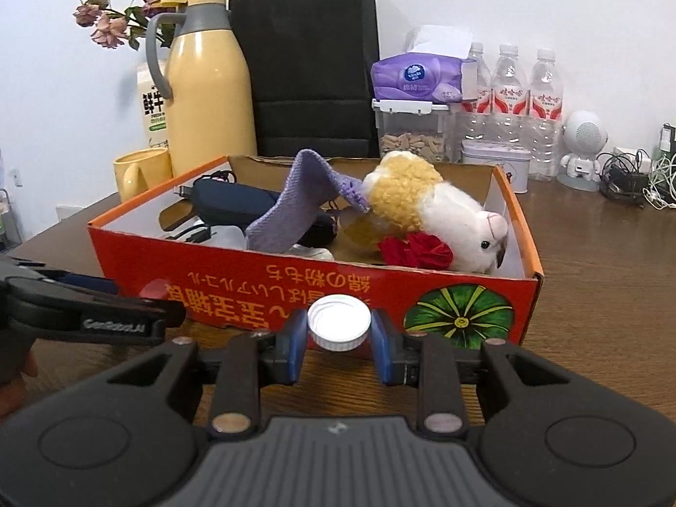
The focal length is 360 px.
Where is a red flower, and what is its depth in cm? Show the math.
Location: (416, 251)
Edges: (377, 246), (452, 253)
Span in the image = sqrt((452 - 377)^2 + (253 - 246)^2) = 75 px
True span: about 5.3 cm
Distance = focal length * true span / span in the image = 360 * 5.3 / 75 = 25.4 cm
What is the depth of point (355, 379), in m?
0.20
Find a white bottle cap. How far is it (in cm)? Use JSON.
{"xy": [339, 322], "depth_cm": 14.5}
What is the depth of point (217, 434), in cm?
5.3
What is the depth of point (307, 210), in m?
0.26
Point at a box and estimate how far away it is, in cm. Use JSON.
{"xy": [338, 285], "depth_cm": 18.9}
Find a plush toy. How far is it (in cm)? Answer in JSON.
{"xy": [435, 202], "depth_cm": 24.8}
